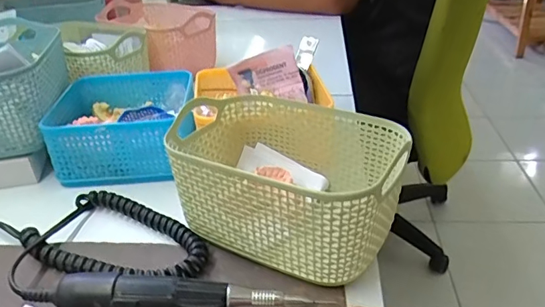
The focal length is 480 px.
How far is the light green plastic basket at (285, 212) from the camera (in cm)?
36.9
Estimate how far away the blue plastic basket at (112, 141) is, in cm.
49.0
